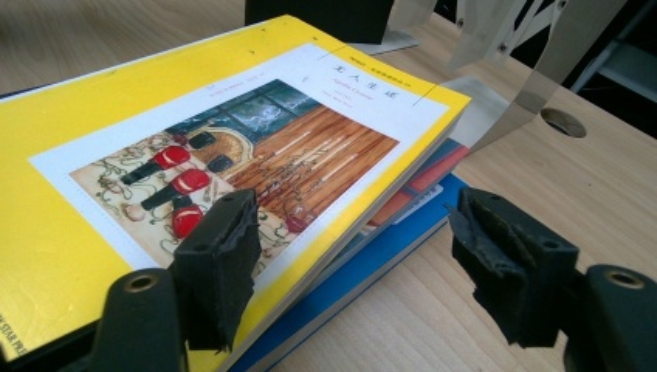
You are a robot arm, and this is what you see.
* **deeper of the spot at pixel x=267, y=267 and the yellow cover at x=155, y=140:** The yellow cover at x=155, y=140
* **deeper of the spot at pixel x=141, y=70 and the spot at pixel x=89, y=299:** The spot at pixel x=141, y=70
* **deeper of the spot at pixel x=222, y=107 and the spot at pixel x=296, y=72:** The spot at pixel x=296, y=72
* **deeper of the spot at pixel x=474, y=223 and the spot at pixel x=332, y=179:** The spot at pixel x=332, y=179
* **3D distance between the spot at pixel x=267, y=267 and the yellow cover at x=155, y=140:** 3.1 inches
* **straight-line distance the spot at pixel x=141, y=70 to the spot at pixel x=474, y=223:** 6.7 inches
